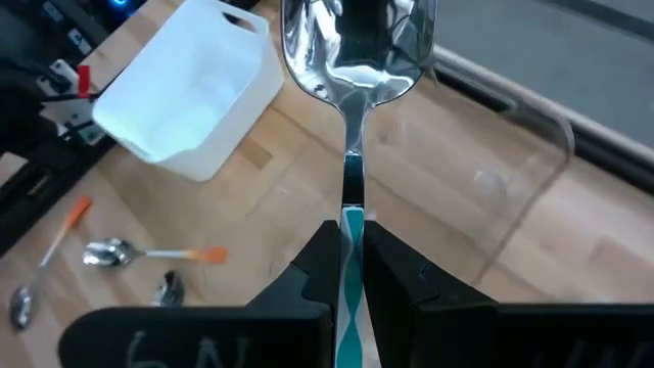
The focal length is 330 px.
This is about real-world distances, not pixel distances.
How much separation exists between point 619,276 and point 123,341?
1.188ft

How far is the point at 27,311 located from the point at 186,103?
0.311 metres

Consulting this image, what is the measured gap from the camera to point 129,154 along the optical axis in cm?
44.3

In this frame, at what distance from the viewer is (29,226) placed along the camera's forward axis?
1.425 ft

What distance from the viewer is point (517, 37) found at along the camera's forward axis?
0.367 metres

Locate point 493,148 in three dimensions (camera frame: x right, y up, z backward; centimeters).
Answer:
(16.9, 3.3, -33.4)

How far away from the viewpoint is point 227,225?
37.2 centimetres

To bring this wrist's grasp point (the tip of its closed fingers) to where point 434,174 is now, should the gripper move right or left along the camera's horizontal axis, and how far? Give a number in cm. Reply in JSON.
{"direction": "right", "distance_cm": 10.1}

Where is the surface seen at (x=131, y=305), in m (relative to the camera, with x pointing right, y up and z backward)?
(-0.214, -0.137, -0.365)

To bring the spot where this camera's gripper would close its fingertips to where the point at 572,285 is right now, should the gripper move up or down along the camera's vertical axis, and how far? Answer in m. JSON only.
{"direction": "down", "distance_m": 0.070}

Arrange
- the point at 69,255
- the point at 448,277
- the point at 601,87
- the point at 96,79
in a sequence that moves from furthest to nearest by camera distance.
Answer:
the point at 96,79 > the point at 69,255 > the point at 601,87 > the point at 448,277

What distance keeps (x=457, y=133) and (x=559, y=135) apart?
9.2 centimetres

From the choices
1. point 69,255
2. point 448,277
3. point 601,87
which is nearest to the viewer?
point 448,277

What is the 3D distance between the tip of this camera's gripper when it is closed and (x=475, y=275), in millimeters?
236

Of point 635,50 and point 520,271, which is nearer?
point 520,271

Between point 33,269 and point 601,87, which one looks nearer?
point 601,87

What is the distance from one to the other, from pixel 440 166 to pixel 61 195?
48.4 cm

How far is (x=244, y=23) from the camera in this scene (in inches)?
18.20

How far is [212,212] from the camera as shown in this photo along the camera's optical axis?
15.06 inches

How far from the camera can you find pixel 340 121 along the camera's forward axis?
0.386 metres

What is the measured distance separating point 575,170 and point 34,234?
0.636m

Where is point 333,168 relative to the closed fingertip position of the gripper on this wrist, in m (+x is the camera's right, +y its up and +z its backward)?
(-0.001, 0.033, -0.258)

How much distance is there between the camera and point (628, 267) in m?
0.273

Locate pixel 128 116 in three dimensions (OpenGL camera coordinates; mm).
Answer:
(-233, 77, -392)

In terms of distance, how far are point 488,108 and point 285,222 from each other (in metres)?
0.247

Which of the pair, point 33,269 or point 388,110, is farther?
point 33,269

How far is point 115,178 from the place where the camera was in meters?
0.434
